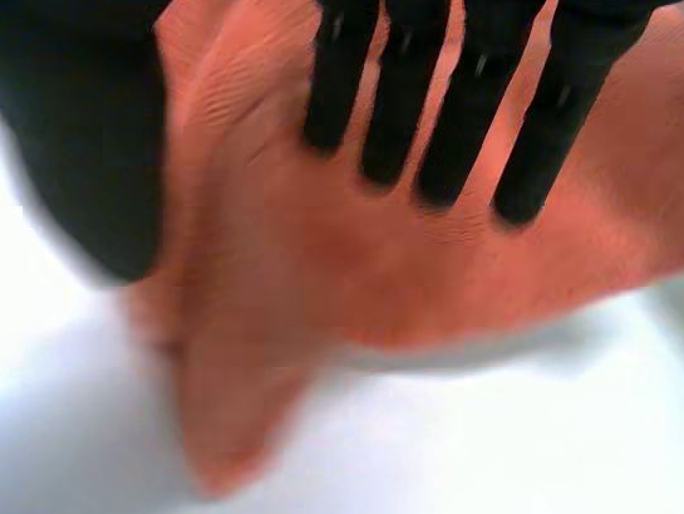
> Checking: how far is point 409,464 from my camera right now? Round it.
Looks like 25 centimeters.
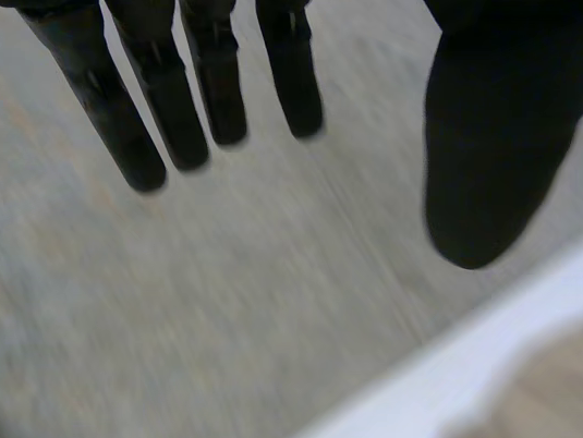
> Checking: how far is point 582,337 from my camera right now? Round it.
Looks like 48 centimeters.
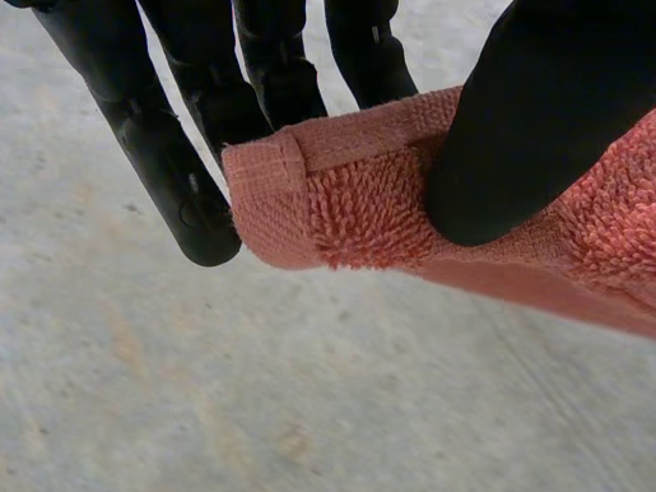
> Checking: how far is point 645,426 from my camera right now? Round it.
Looks like 49 centimeters.
